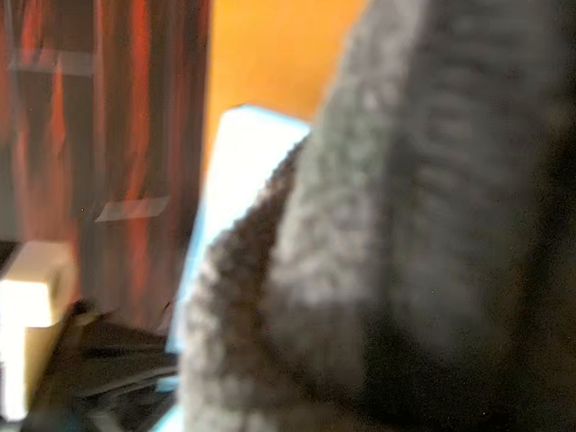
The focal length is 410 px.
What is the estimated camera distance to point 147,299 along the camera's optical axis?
780 mm

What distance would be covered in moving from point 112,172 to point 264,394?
2.217 feet

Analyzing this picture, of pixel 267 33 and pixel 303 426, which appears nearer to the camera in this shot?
pixel 303 426

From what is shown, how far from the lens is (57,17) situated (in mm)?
554

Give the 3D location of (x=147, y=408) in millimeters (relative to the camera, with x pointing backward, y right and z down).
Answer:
(-252, -85, 107)

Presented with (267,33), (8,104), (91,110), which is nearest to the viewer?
(267,33)

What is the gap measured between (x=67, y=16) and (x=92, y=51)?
0.177ft

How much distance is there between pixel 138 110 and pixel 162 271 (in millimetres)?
288

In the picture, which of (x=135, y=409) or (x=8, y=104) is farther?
(x=8, y=104)

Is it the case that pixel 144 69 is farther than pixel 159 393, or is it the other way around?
pixel 144 69

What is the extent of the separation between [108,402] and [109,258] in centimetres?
52.2

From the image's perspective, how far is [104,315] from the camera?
10.22 inches

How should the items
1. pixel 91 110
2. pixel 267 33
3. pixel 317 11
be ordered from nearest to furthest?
pixel 317 11
pixel 267 33
pixel 91 110

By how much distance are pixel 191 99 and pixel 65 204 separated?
263 millimetres

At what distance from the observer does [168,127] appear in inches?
27.41

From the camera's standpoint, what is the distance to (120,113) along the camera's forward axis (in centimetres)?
64.3

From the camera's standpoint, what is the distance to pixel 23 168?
592mm

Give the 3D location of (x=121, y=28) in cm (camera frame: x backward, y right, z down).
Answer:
(-60.5, -25.8, -27.2)

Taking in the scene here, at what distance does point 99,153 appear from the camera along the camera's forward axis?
64.5 cm

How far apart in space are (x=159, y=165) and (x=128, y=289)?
0.22 metres

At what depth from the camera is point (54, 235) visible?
647 mm

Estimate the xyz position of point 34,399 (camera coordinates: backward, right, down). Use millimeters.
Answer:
(-222, -137, 91)

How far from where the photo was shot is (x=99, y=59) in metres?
0.60
